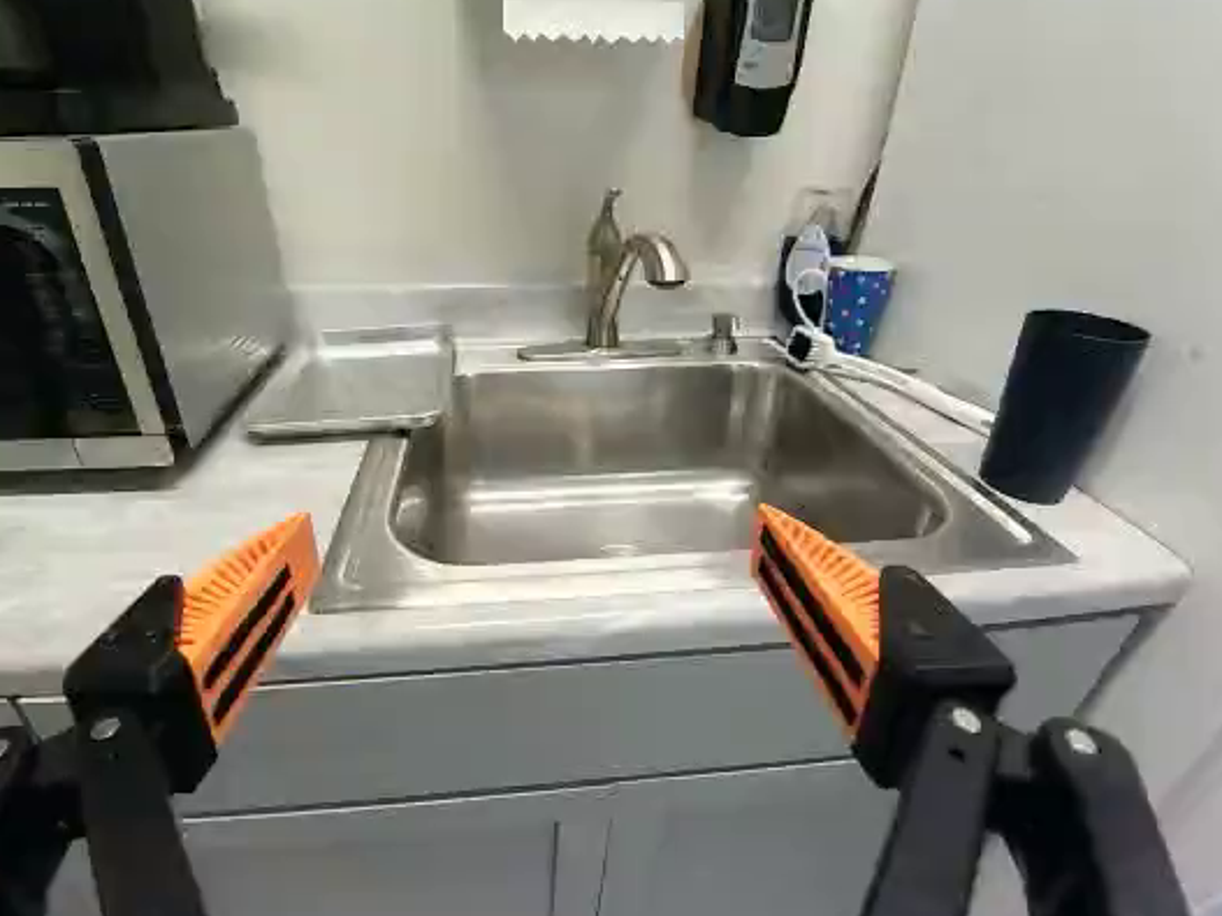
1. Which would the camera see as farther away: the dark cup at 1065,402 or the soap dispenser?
The soap dispenser
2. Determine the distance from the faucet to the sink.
298 millimetres
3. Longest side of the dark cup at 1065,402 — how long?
186 millimetres
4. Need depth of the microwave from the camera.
629 millimetres
